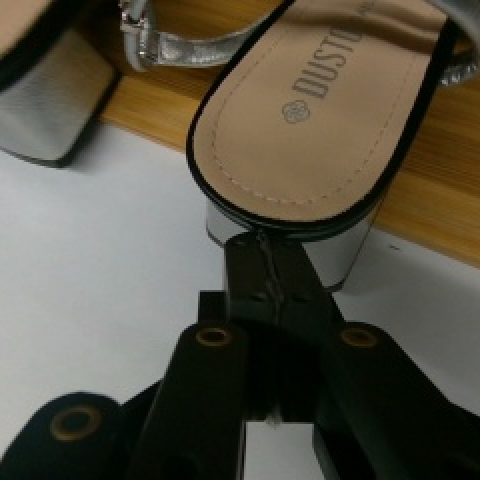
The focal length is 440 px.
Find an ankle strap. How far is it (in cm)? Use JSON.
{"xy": [155, 47], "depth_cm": 14.1}
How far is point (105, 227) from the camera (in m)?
0.18
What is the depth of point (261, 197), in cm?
9.5
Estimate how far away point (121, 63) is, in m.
0.18
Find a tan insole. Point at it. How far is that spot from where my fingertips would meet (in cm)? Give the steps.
Where the fingertips would meet: at (255, 265), depth ≈ 11.2 cm
Tan insole: at (301, 125), depth ≈ 11.6 cm
Forward = object depth − fingertip depth = 11.6 − 11.2 = 0.4 cm
Right of the fingertips ≈ 1.2 cm
Down from the fingertips ≈ -3.7 cm
Total distance = √(forward² + right² + down²) = √(0.4² + 1.2² + (-3.7)²) = 3.9 cm
